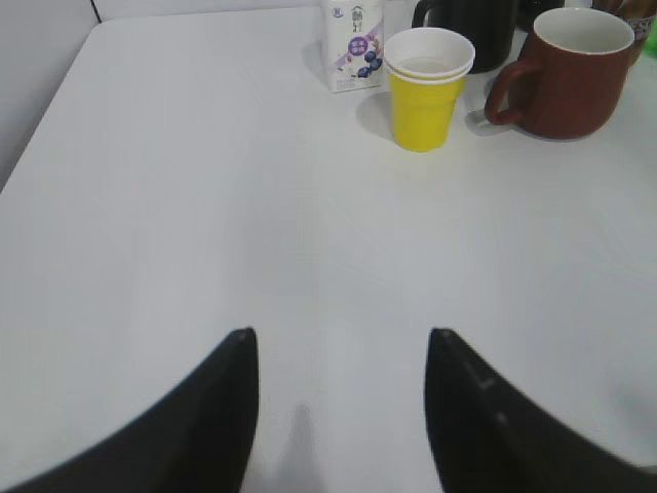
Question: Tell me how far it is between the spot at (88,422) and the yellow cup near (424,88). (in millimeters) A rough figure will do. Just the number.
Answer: 320

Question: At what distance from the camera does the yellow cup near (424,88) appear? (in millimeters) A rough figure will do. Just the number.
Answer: 390

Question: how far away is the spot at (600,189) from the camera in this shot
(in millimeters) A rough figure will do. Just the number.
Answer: 402

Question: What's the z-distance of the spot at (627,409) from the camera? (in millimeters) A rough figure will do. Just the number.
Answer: 285

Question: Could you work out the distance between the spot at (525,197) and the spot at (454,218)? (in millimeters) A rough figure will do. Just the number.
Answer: 61

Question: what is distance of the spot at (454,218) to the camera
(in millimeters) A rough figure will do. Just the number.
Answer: 390

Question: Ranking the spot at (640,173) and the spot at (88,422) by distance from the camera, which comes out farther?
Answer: spot at (640,173)

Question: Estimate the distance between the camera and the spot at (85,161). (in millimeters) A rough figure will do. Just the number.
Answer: 458

